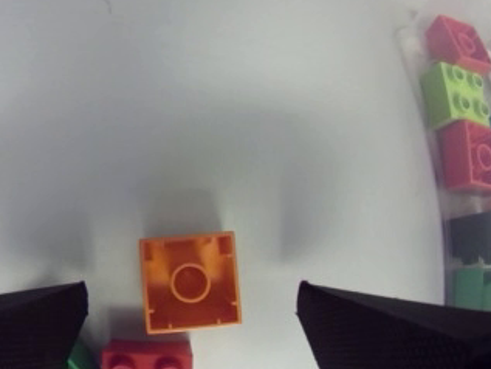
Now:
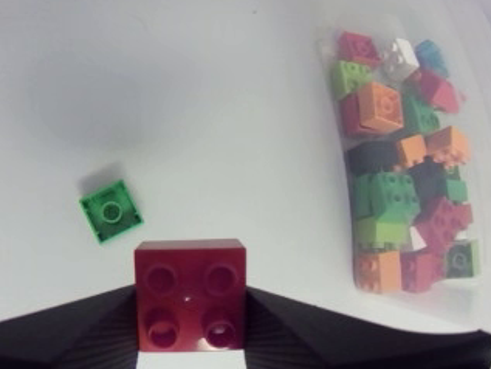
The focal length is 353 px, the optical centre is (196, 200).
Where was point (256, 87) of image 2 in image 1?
[305, 108]
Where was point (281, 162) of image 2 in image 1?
[347, 246]
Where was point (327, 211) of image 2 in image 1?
hidden
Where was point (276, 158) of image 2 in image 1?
[339, 241]
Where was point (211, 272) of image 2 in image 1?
moved
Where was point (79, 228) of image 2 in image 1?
out of view
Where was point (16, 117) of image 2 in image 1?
out of view
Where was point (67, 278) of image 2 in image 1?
out of view
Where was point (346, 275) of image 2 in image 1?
out of view
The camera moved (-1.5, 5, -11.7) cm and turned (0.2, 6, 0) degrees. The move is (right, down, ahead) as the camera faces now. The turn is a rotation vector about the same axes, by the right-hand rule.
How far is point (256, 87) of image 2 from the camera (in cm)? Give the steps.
Match in image 1: (305, 108)
Lens distortion: too large to triangulate
Depth ≈ 27.4 cm
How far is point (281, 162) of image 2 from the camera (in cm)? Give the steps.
Match in image 1: (347, 246)
Lens distortion: too large to triangulate
Depth ≈ 26.6 cm
